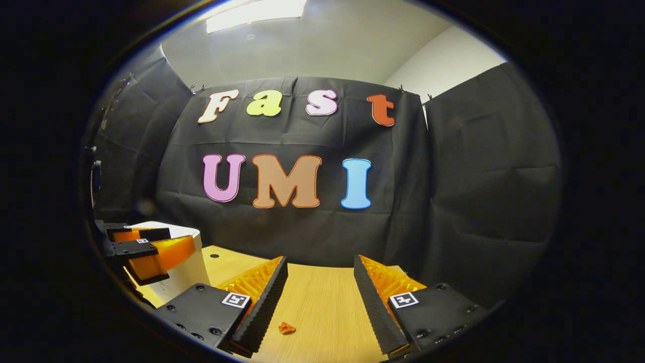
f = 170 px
From the camera's viewpoint, the closer of the point at 301,288 and the point at 400,262 is the point at 301,288.
The camera is separated from the point at 332,242 by 0.876 metres.
From the viewpoint of this photo, the point at 252,252 is 0.868 metres away.
